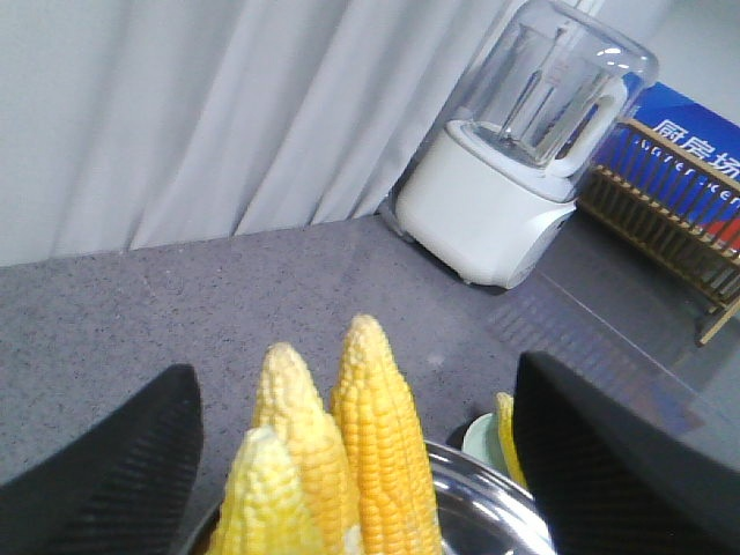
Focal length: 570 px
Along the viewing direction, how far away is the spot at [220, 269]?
The depth of the spot at [220, 269] is 57.2 cm.
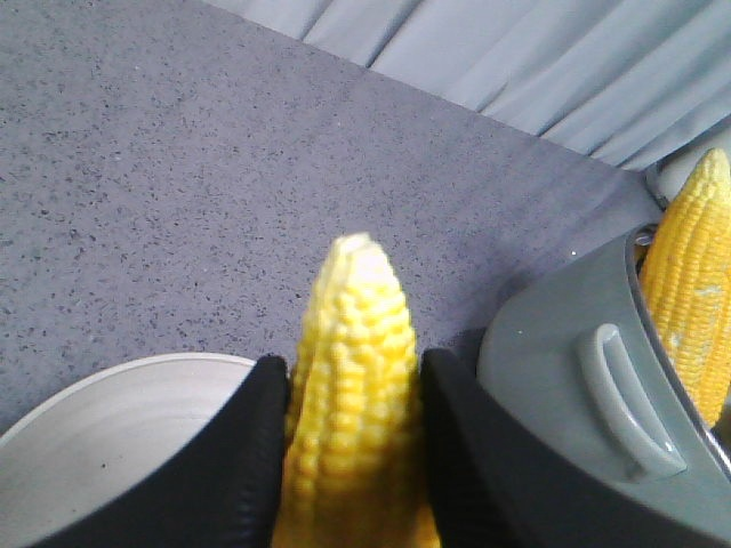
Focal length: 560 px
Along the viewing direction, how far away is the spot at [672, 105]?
The depth of the spot at [672, 105] is 79.3 cm.
